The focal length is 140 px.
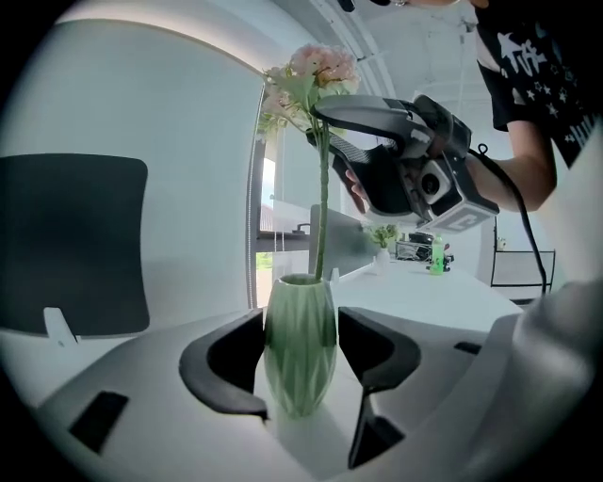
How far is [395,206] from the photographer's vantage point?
11.2cm

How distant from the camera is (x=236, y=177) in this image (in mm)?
396

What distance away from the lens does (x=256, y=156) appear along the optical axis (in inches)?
20.90

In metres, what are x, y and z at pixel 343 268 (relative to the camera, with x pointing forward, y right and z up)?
(0.506, 0.156, -0.103)

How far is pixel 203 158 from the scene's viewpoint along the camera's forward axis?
31.3 centimetres

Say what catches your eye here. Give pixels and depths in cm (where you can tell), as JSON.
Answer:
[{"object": "stem", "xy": [322, 189]}, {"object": "faceted green vase", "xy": [300, 344], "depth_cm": 8.3}]

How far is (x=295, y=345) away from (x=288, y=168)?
0.661 meters

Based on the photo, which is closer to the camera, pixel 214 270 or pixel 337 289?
pixel 214 270

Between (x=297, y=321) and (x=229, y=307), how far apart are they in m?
0.380

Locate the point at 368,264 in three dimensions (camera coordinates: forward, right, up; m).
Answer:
(0.716, 0.364, -0.125)

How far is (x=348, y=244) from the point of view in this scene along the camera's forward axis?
0.528m

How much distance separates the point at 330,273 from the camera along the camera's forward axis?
444 mm

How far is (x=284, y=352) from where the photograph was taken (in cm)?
8.5

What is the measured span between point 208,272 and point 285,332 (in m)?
0.342

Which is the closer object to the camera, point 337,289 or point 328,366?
point 328,366

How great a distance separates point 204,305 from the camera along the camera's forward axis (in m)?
0.318

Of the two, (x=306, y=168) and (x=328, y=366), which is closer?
(x=328, y=366)

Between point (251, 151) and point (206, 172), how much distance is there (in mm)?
184
